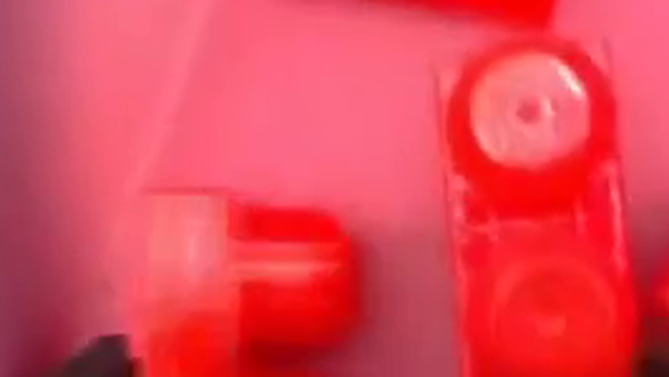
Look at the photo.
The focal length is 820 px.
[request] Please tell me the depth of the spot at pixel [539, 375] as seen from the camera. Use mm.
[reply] 123 mm from the camera.
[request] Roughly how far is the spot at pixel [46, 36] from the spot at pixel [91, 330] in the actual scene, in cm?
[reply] About 6.2 cm, straight-line.
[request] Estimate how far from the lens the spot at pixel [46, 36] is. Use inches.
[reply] The camera is 6.6 in from the spot at pixel [46, 36].
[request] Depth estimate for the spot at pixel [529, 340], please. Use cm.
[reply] Its depth is about 12.4 cm.
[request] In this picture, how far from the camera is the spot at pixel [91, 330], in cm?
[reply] The depth is 17.1 cm.
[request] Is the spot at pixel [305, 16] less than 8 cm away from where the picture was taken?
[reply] no
